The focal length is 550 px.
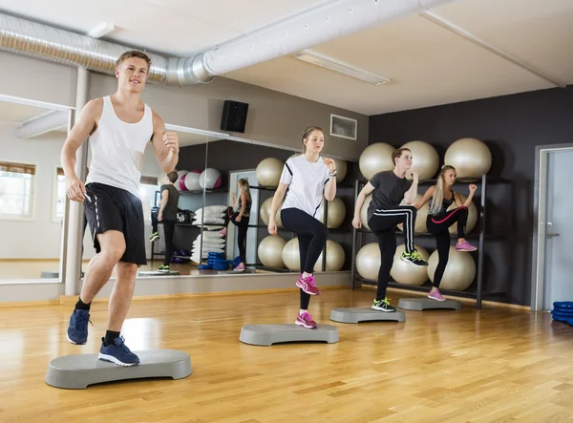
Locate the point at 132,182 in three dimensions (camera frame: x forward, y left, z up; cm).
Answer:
(257, 72, 13)

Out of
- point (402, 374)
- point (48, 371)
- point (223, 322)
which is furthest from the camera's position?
point (223, 322)

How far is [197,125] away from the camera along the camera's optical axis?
20.3ft

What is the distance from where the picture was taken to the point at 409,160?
4734mm

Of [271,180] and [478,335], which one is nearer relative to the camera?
[478,335]

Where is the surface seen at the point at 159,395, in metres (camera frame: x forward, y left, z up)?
(2.40, 0.55, -0.80)

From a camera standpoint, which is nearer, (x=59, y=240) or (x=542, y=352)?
(x=542, y=352)

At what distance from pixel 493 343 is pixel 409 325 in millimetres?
817

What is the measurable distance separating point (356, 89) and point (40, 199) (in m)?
3.82

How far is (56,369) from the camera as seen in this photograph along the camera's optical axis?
246 cm

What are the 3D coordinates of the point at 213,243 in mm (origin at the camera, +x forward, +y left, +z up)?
(6328, 837, -361)

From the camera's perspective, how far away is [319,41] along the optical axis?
439cm

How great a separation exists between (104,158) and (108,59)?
2937mm

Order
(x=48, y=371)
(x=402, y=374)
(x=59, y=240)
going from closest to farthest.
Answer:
(x=48, y=371)
(x=402, y=374)
(x=59, y=240)

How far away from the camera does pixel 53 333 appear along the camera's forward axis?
146 inches

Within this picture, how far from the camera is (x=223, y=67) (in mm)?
5270

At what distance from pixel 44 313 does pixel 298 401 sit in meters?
2.98

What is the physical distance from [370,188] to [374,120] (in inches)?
145

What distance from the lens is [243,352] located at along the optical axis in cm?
334

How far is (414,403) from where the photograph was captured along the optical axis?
2449mm

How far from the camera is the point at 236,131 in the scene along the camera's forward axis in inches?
254

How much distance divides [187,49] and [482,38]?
2.81 m

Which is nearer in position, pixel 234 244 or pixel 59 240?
pixel 59 240
